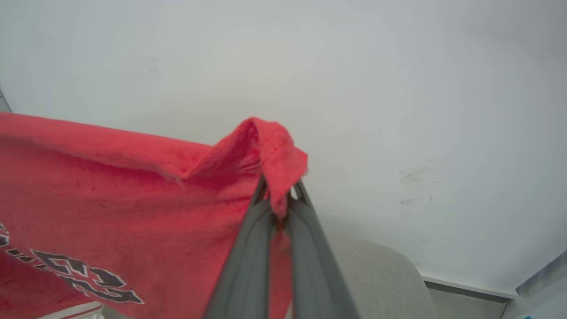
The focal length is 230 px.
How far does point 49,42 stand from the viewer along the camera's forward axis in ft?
1.899

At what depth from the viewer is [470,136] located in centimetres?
52.3

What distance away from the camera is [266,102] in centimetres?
56.6

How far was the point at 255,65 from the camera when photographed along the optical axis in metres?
0.524

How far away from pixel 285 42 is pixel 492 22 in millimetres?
394

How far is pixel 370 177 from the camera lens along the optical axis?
24.58 inches

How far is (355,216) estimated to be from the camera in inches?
27.64

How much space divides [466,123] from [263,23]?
500mm

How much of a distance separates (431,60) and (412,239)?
522mm

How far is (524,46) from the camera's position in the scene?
1.366ft

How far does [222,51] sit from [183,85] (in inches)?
5.68

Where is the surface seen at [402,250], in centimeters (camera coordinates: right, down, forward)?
(38.4, 29.2, 73.7)

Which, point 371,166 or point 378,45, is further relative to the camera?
point 371,166

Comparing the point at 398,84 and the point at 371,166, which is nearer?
the point at 398,84

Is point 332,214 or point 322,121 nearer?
point 322,121

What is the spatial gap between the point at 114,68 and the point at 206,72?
0.893 feet

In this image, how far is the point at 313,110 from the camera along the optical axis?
0.556 meters

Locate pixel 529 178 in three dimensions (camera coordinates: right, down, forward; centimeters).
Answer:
(61.0, 4.8, 54.8)

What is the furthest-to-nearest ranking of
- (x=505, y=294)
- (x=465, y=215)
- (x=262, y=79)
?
(x=505, y=294) → (x=465, y=215) → (x=262, y=79)

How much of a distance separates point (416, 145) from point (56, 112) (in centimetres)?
109.8

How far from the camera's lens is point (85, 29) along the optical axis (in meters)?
0.545

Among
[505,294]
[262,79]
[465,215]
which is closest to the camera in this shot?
[262,79]

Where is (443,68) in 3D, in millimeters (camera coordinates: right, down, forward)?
(330, -187, 464)
